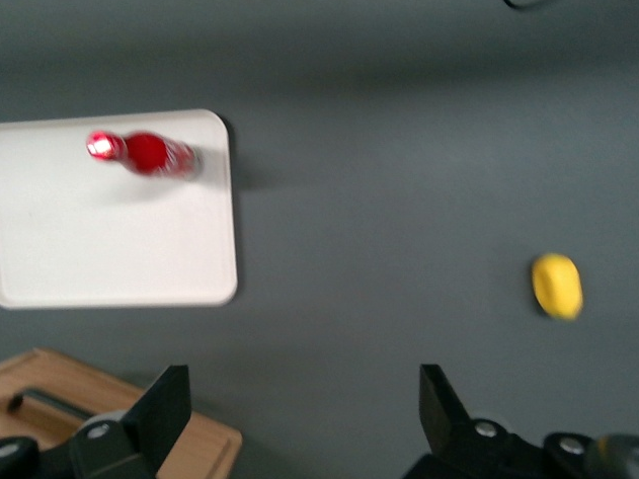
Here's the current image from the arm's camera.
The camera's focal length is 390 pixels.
pixel column 609, row 261 distance from lens: 52.1 cm.
pixel column 350, row 167 depth from viewpoint: 53.4 cm.
range to pixel column 126, row 63: 54.1 cm.
